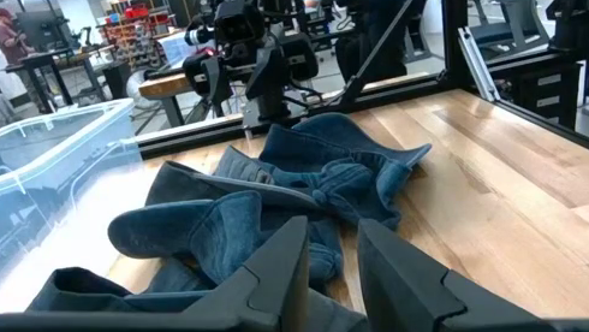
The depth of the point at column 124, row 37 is 402 cm.
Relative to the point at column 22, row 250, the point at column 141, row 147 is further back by 43 cm.
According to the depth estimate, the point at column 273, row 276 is 7 cm from the camera.
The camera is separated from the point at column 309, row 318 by 22 cm.
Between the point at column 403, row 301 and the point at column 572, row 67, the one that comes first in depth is the point at column 403, row 301.
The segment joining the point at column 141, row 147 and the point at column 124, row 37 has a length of 376 cm.
